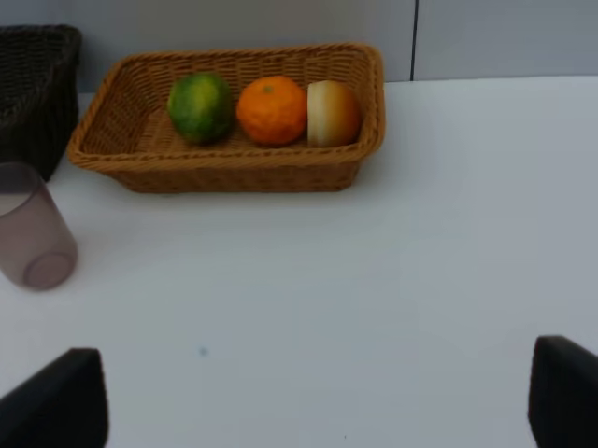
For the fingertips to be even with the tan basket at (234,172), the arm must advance 35.1 cm.
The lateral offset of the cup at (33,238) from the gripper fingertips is 19.3 cm to the left.
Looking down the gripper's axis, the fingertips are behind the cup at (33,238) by 27.5 cm.
